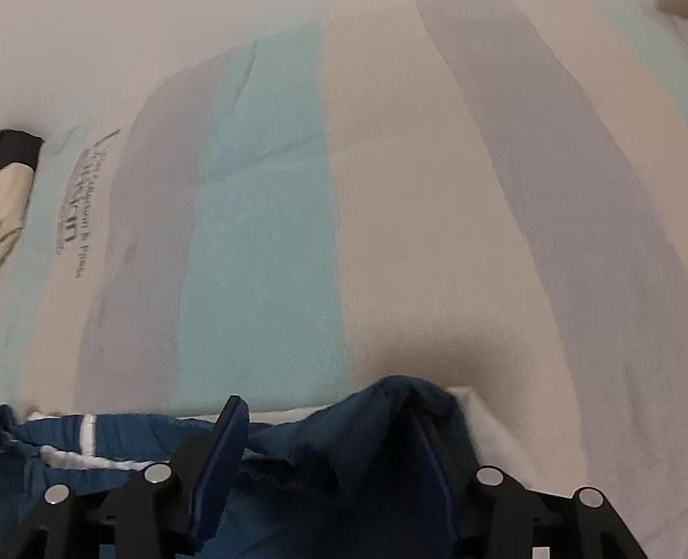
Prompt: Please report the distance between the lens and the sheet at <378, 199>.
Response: 11.8 inches

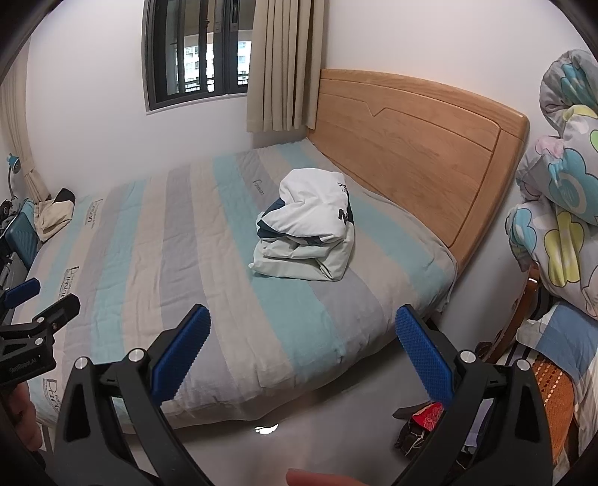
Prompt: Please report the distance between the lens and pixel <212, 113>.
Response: 46.6 inches

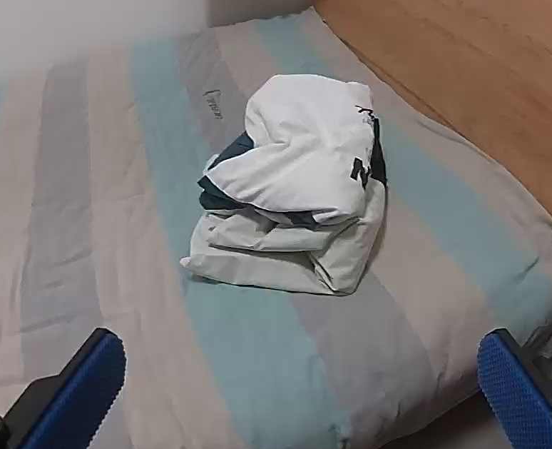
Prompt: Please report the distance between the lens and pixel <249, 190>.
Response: 25.7 inches

